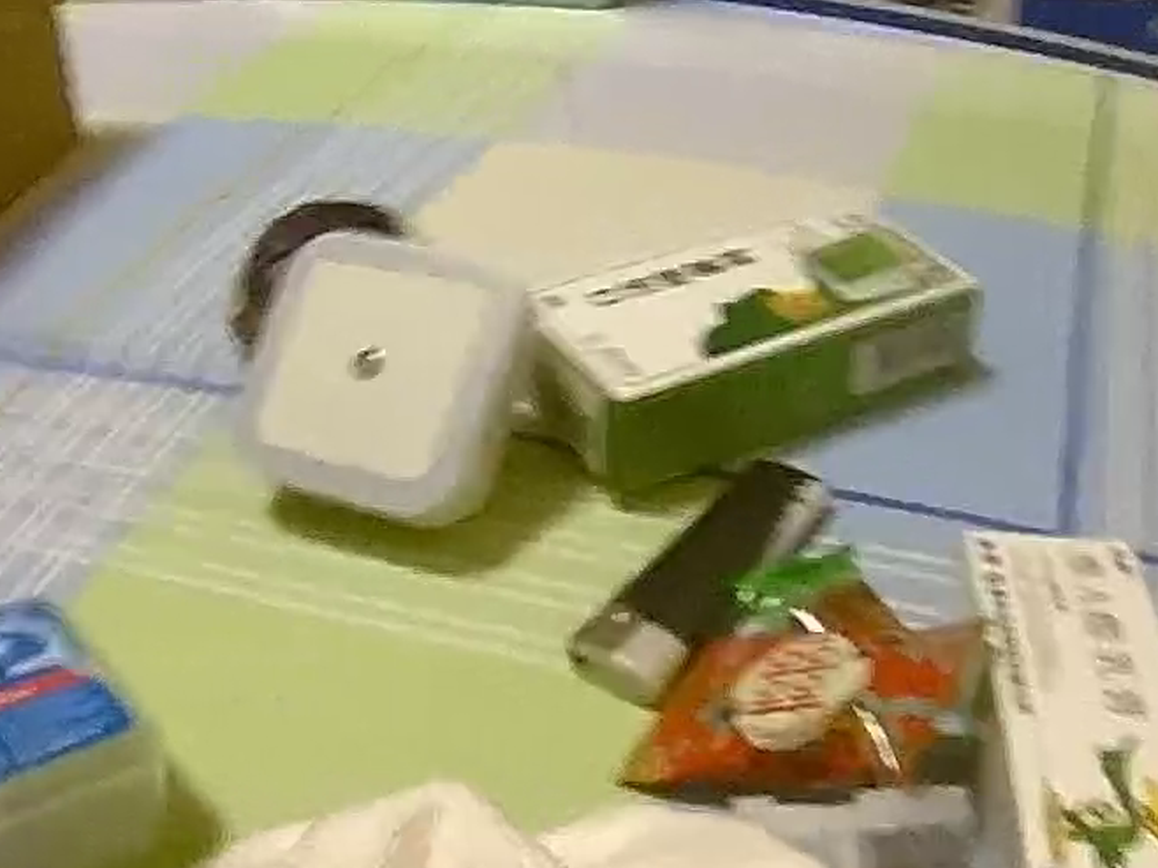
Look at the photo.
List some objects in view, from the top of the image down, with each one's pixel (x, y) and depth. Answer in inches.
1. green and white box: [729, 351], 12.3 in
2. white square plastic container: [386, 379], 11.9 in
3. black lighter: [637, 641], 10.9 in
4. red snack packet: [819, 689], 9.4 in

